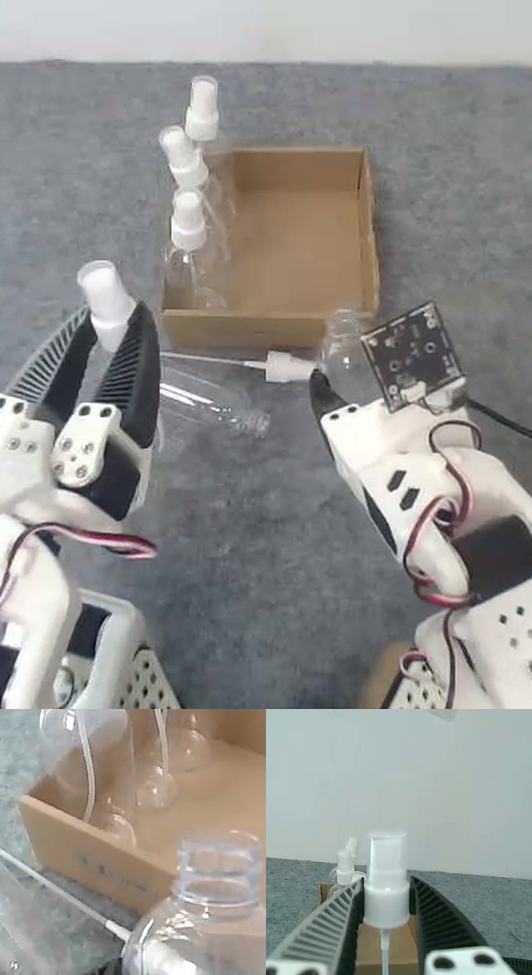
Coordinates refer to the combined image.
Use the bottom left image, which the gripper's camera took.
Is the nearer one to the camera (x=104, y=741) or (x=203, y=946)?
(x=203, y=946)

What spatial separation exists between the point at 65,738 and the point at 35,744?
0.104 m

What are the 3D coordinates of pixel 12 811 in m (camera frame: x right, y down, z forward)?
(-0.068, -0.017, 0.295)

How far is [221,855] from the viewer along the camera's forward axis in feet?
0.381

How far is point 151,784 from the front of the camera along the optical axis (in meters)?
0.308

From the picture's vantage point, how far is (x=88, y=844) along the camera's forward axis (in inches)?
9.16

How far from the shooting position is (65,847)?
0.810 feet

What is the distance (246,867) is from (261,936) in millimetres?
17

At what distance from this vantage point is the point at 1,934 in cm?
25.1

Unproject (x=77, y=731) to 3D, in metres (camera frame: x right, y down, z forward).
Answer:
(-0.024, -0.049, 0.229)

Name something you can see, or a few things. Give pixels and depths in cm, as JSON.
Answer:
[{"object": "open bottle", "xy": [213, 924], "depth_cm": 11.3}]

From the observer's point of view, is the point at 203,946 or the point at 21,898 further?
the point at 21,898

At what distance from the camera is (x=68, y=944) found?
0.246 meters

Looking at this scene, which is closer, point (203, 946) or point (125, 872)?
point (203, 946)

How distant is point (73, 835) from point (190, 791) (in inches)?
3.94

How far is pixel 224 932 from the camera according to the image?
0.112 meters

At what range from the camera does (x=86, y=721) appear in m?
0.227

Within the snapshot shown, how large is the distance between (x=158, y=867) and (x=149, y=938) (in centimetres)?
9.8
